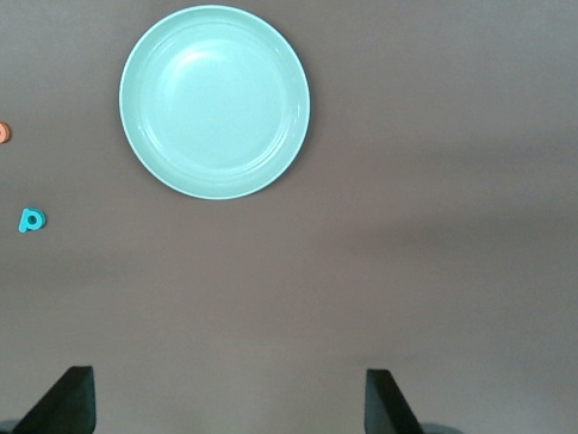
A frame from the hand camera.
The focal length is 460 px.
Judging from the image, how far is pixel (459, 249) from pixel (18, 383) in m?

~0.605 metres

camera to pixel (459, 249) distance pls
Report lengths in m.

~0.563 metres

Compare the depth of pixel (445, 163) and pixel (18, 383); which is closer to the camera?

Pixel (445, 163)

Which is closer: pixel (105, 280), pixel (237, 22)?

Pixel (237, 22)

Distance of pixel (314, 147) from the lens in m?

~0.517 metres

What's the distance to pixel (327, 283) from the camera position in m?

~0.572 metres

